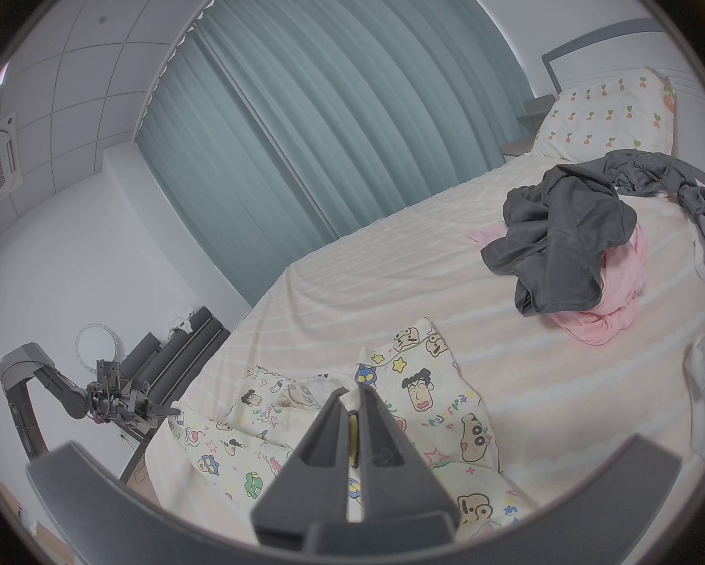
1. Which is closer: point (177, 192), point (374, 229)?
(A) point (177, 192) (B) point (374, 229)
(B) point (374, 229)
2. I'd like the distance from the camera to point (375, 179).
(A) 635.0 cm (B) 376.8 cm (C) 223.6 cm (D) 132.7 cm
(D) 132.7 cm
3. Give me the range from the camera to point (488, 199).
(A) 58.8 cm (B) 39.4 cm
(A) 58.8 cm
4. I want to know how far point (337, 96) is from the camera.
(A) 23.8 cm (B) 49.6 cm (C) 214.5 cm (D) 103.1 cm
(D) 103.1 cm
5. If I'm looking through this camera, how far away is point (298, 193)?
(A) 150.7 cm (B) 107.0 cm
(A) 150.7 cm
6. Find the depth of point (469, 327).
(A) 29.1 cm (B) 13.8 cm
(A) 29.1 cm
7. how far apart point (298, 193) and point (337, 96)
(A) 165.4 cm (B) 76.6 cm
(B) 76.6 cm
